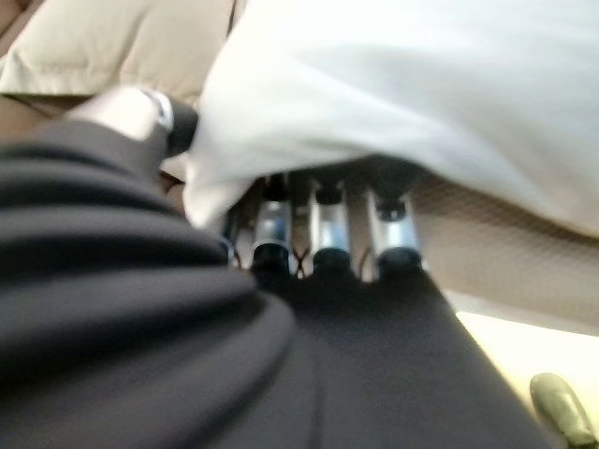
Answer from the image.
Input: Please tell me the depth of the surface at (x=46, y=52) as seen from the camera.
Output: 17.2 in
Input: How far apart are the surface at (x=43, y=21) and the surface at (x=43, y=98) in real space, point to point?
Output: 4.1 in
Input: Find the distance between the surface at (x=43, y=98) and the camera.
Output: 18.1 in
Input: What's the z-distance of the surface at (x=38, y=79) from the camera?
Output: 17.7 in
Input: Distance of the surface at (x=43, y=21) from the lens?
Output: 16.8 in
